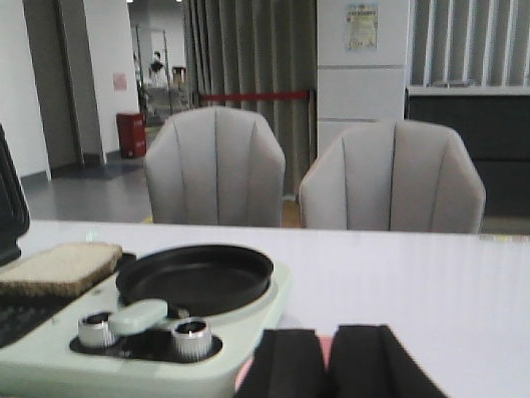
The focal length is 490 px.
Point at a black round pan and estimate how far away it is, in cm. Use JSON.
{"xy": [209, 280], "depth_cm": 56.3}
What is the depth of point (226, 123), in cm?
181.4
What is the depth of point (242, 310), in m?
0.474
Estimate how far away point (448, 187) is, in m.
1.260
